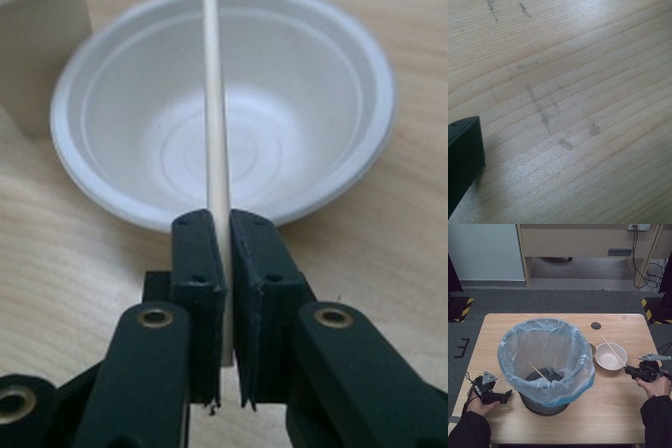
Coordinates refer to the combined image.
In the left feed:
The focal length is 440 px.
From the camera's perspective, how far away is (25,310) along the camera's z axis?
0.182m

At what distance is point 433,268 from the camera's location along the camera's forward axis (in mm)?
186

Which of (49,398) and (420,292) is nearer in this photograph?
(49,398)

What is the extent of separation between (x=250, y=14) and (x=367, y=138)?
9.1 cm

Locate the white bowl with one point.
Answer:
[319, 98]

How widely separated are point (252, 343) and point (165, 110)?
17.0 cm

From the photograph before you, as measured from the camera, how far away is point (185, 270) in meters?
0.081

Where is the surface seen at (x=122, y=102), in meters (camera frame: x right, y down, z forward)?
(-0.049, -0.058, 0.206)

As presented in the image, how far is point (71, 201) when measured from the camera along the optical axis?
0.208 metres

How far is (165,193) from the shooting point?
8.03 inches

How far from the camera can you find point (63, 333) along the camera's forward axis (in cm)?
17.7

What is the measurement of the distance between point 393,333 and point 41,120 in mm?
186

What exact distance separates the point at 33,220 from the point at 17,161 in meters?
0.040

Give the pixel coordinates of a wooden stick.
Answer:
[213,88]

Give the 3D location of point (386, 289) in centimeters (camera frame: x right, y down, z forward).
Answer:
(6.4, 2.6, 18.3)

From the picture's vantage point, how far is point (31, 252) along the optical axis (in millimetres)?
196

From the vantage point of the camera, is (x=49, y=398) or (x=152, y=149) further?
(x=152, y=149)

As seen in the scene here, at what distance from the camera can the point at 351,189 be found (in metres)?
0.206
